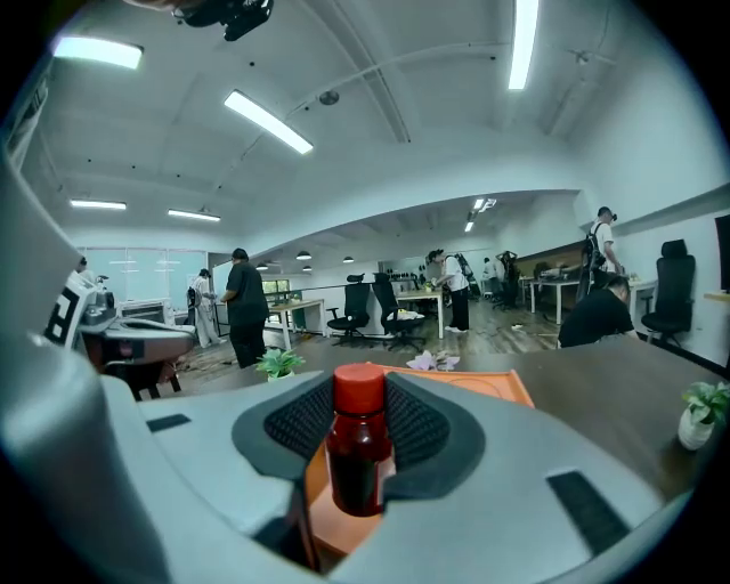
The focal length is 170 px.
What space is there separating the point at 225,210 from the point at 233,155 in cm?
244.1

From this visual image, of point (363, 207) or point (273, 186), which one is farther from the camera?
point (273, 186)

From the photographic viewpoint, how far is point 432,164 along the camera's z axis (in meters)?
2.28

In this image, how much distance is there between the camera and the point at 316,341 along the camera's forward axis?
117.30 inches

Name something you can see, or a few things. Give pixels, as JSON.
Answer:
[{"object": "small bottle", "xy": [359, 454]}]

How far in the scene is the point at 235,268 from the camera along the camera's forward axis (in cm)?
167.3

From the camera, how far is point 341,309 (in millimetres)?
3107

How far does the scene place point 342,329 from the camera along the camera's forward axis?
7.974 ft

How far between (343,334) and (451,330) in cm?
198.0

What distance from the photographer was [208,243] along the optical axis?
373.1cm

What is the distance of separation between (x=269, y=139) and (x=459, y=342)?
14.999 ft

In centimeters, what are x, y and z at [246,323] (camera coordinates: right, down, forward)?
(-132.6, 39.7, 171.2)

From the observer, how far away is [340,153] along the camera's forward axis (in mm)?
2861

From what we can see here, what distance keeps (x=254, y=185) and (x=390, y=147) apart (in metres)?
3.26

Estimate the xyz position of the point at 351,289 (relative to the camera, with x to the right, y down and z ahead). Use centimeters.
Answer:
(-20.0, 1.3, 283.2)

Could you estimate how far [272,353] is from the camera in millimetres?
360

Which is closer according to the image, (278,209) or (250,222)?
(278,209)

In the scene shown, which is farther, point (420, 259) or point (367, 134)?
point (420, 259)
